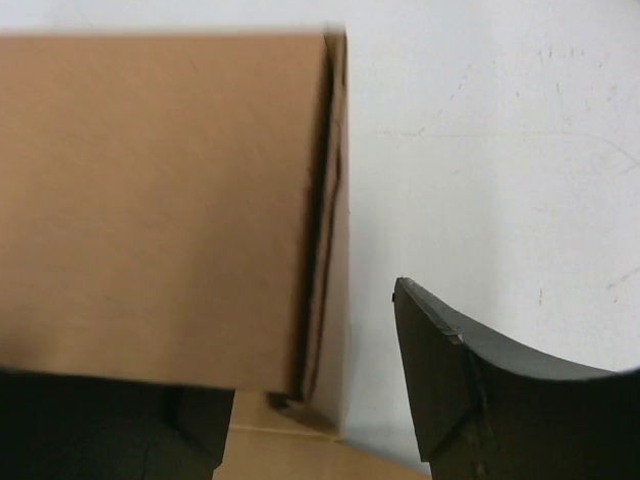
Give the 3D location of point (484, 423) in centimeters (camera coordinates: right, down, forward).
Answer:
(2.7, 3.0, 6.3)

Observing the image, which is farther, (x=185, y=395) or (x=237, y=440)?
(x=237, y=440)

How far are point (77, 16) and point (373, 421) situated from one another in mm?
384

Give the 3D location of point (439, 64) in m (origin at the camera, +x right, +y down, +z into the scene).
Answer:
(0.086, -0.126, 0.284)

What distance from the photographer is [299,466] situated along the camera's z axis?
202mm

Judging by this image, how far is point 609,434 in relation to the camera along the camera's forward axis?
4.1 centimetres

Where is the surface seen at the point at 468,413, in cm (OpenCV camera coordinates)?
(2.7, 3.1, 7.0)

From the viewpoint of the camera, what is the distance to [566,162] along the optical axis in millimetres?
248

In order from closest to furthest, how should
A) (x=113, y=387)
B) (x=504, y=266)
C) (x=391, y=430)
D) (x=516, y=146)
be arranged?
1. (x=113, y=387)
2. (x=391, y=430)
3. (x=504, y=266)
4. (x=516, y=146)

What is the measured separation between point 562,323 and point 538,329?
0.044 feet

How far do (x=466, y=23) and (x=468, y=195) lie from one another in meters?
0.143

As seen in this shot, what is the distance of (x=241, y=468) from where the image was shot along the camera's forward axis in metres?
0.204

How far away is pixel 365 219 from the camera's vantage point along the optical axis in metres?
0.247

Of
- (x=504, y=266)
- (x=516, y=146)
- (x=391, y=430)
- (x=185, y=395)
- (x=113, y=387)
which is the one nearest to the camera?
(x=113, y=387)

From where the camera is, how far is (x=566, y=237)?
23.1 centimetres

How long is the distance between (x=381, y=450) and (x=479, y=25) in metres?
0.295

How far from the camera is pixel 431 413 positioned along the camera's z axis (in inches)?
3.75

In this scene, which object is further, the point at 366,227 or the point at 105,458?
the point at 366,227

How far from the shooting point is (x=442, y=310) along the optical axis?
0.108m

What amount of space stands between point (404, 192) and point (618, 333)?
0.460 feet

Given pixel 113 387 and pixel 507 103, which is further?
pixel 507 103

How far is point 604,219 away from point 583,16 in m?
0.162

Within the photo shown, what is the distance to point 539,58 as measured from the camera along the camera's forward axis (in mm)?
278
